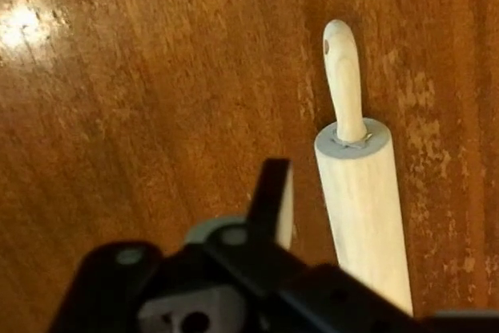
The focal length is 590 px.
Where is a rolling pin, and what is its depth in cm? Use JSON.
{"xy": [354, 139], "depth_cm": 42.5}
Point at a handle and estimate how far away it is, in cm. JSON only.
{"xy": [340, 42], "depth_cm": 38.4}
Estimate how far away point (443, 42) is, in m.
0.451
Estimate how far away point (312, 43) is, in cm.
42.0
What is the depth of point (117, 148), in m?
0.415
